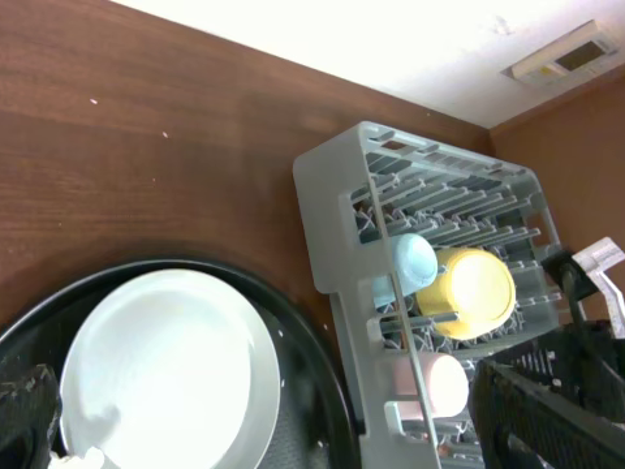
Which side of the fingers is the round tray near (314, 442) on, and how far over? Estimate: 1.8 inches to the right.
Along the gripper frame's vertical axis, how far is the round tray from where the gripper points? Go 11.5 inches down.
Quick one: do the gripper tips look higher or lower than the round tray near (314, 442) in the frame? The gripper tips are higher in the frame.
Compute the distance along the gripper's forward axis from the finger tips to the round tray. Around 8.4 inches forward.
